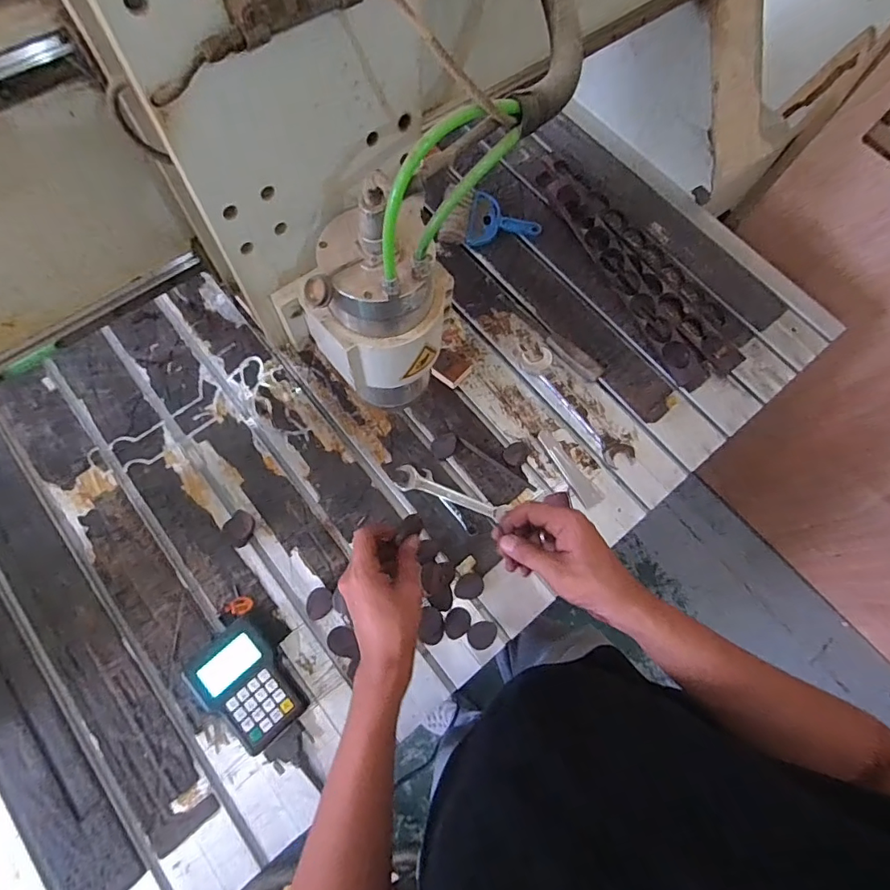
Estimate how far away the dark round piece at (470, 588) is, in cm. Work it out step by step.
Edge pixels: (454, 586), (484, 586)
Physical size ≈ 4.4 cm
Apparent size = 484 − 454 = 30 px
Focal length ≈ 490 px
Depth = focal length × physical size ÷ apparent size = 490 × 4.4 ÷ 30 = 71.9 cm
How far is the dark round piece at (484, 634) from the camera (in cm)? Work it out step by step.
Edge pixels: (466, 634), (497, 634)
Physical size ≈ 4.4 cm
Apparent size = 497 − 466 = 31 px
Depth = focal length × physical size ÷ apparent size = 490 × 4.4 ÷ 31 = 69.5 cm
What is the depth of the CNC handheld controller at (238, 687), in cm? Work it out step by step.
Edge pixels: (207, 645), (286, 729)
Physical size ≈ 15.2 cm
Apparent size = √((286 − 207)² + (729 − 645)²) = 115 px
Depth = focal length × physical size ÷ apparent size = 490 × 15.2 ÷ 115 = 64.8 cm
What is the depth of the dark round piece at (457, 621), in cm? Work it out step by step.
Edge pixels: (457, 606), (457, 639)
Physical size ≈ 4.6 cm
Apparent size = 639 − 606 = 33 px
Depth = focal length × physical size ÷ apparent size = 490 × 4.6 ÷ 33 = 68.3 cm
